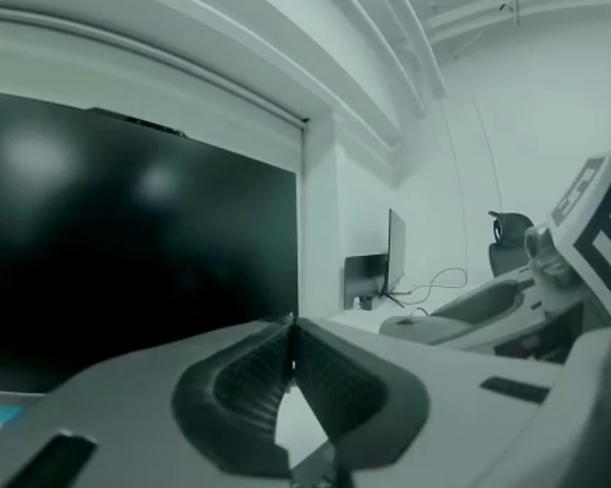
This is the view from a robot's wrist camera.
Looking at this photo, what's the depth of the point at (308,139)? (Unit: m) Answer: 1.085 metres
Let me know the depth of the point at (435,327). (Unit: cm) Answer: 15.4 centimetres
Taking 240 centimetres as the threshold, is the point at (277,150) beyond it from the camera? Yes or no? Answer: No
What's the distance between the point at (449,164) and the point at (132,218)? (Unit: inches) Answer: 79.1 inches
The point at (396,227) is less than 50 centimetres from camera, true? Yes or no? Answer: No
